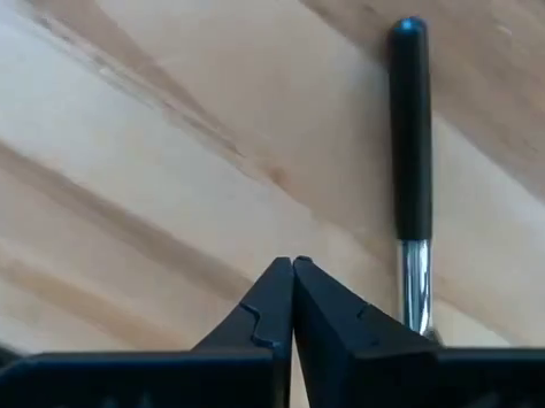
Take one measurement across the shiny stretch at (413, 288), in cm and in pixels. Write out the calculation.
Actual span: about 1.2 cm
Endpoints: (398, 288), (431, 288)
Span in pixels = 431 - 398 = 33 px
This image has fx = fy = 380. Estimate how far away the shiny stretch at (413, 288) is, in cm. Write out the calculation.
Depth = focal length * actual span / span in pixels = 380 * 1.2 / 33 = 13.8 cm
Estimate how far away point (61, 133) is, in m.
0.118
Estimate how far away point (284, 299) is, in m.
0.077
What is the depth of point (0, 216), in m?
0.132
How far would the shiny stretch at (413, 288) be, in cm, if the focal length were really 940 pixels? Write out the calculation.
Depth = focal length * actual span / span in pixels = 940 * 1.2 / 33 = 34.2 cm
